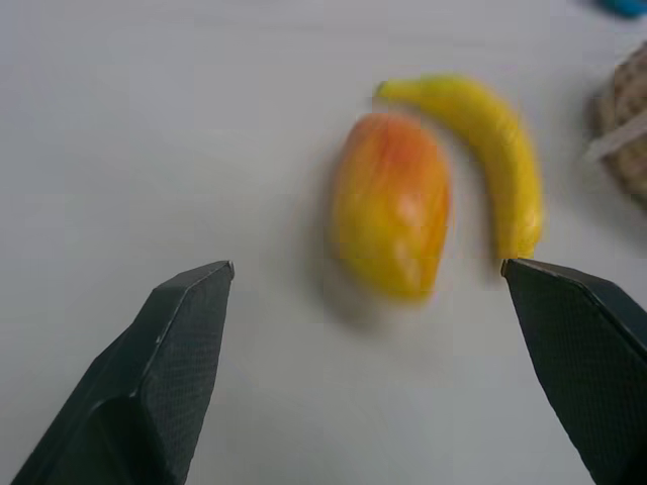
**Question:** Camera distance of the spot at pixel [505, 144]?
1. 234 millimetres
2. 146 millimetres
**Answer:** 1. 234 millimetres

**Question:** camera-to-banana at [486, 153] minus camera-to-spot at pixel [523, 308]?
1. 147 millimetres
2. 274 millimetres
**Answer:** 1. 147 millimetres

**Question:** how far between the spot at pixel [441, 96] and the mango at [388, 216]
1. 71 millimetres
2. 126 millimetres
3. 40 millimetres
**Answer:** 2. 126 millimetres

